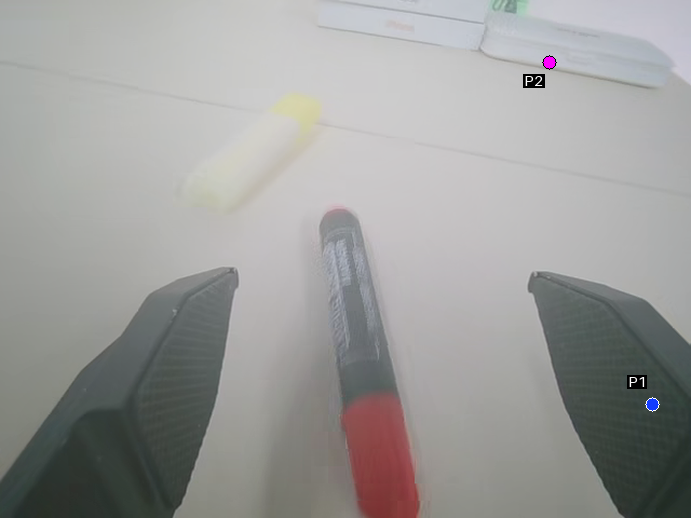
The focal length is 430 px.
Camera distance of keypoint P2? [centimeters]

44.3

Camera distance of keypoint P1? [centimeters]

6.1

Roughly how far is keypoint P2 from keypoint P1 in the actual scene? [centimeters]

47.7

